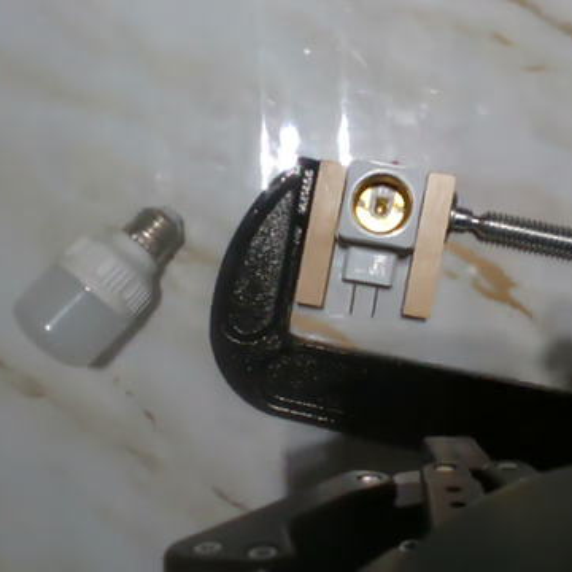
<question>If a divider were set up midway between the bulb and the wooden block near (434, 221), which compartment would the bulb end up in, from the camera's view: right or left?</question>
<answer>left</answer>
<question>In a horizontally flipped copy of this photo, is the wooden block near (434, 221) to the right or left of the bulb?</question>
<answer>left</answer>
